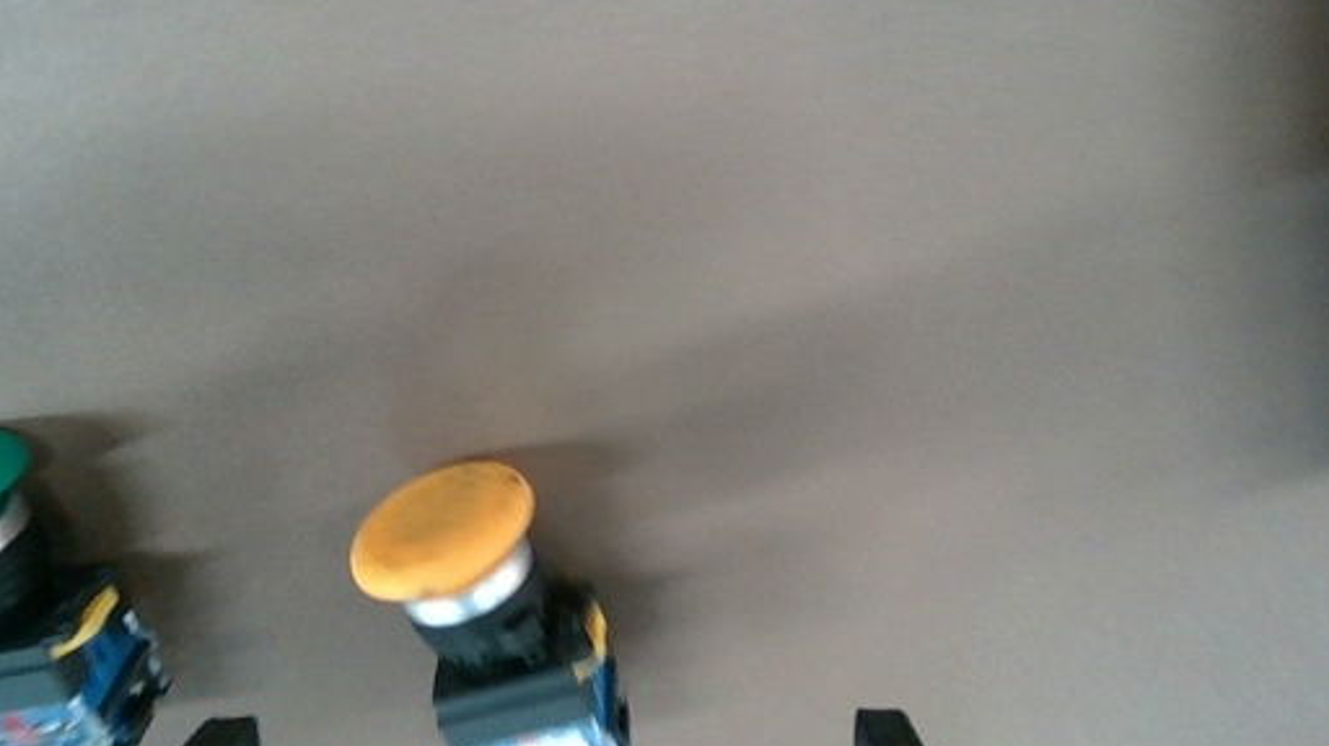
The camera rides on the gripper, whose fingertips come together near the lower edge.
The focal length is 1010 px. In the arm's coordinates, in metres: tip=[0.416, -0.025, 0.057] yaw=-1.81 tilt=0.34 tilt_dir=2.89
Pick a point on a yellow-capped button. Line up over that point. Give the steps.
Yellow-capped button: pixel (454, 524)
Going straight down, the gripper lands at: (581, 514)
Offset right in the image ≈ -0.024 m
Offset up in the image ≈ 0.013 m
Image right, in the arm's axes = (cos(yaw), sin(yaw)) = (cos(-1.81), sin(-1.81)) = (-0.237, -0.972)
Image up, in the arm's axes = (-sin(yaw), cos(yaw)) = (0.972, -0.237)
Move = offset right · image right + offset up · image up = -0.024 · (-0.237, -0.972) + 0.013 · (0.972, -0.237) = (0.018, 0.020) m
Goal = tip + move = (0.416, -0.025) + (0.018, 0.020) = (0.434, -0.005) m
Length of the move = √(0.018² + 0.020²) = 0.027 m
Lined up already (within 0.02 m)? 0.027 ≥ 0.02, so no
